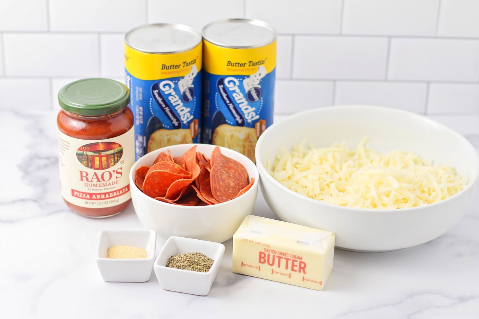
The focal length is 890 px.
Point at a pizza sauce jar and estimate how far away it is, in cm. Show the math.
Position in the image: (95, 146)
Endpoints: (94, 78), (96, 217)
Span in the image = sqrt((96 - 94)**2 + (217 - 78)**2) = 139 px
Physical span ~ 12.6 cm
Depth = focal length * physical span / span in the image = 890 * 12.6 / 139 = 80.7 cm
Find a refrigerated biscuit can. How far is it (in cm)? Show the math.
Position in the image: (237, 82)
Endpoints: (234, 149), (241, 19)
Span in the image = sqrt((241 - 234)**2 + (149 - 19)**2) = 130 px
Physical span ~ 12.9 cm
Depth = focal length * physical span / span in the image = 890 * 12.9 / 130 = 88.3 cm
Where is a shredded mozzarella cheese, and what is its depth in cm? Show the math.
Position in the image: (364, 176)
Endpoints: (266, 166), (464, 186)
Span in the image = sqrt((464 - 266)**2 + (186 - 166)**2) = 199 px
Physical span ~ 18.8 cm
Depth = focal length * physical span / span in the image = 890 * 18.8 / 199 = 84.1 cm
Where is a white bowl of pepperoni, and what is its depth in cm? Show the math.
Position in the image: (193, 191)
Endpoints: (131, 191), (257, 191)
Span in the image = 257 - 131 = 126 px
Physical span ~ 11.5 cm
Depth = focal length * physical span / span in the image = 890 * 11.5 / 126 = 81.2 cm
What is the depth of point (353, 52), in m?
1.010
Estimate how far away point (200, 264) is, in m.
0.756
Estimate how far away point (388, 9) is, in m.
0.984
